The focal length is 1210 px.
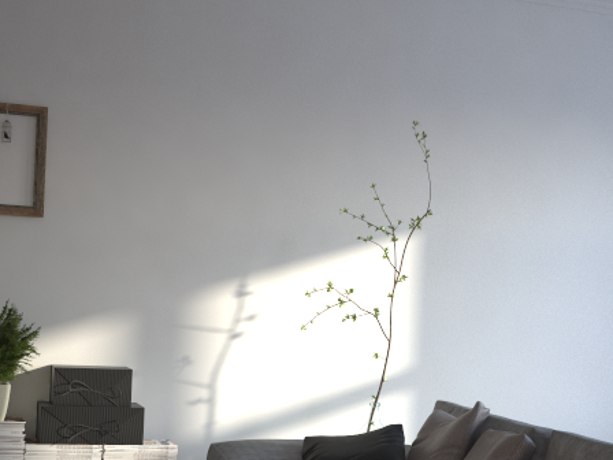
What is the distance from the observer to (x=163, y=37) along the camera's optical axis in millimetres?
5531

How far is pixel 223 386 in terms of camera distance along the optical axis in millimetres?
5528

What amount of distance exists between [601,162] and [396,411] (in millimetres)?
1657

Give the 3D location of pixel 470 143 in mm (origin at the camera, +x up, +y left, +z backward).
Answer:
(422, -795, -5912)

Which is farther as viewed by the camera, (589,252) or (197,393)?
(589,252)

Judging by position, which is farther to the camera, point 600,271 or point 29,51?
point 600,271

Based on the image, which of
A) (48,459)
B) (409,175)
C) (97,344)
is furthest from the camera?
(409,175)

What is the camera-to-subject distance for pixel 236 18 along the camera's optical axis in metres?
5.62

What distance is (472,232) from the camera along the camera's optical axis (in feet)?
19.3

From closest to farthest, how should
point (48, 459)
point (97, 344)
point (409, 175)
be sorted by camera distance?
1. point (48, 459)
2. point (97, 344)
3. point (409, 175)

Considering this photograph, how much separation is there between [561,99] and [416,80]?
779 millimetres

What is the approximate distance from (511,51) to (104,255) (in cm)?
220

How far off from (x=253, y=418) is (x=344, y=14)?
1917 mm

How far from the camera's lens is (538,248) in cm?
599

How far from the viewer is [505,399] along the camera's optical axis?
591 cm

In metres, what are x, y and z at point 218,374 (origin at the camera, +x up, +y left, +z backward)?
(-0.66, 0.40, -5.53)

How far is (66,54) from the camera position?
17.8ft

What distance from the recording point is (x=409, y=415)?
5.77 meters

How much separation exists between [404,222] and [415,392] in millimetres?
816

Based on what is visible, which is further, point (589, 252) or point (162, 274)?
point (589, 252)

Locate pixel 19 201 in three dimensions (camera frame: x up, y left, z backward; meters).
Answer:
(0.11, 1.21, -5.33)

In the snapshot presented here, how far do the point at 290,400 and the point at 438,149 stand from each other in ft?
4.58

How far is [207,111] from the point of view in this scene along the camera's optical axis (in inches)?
219
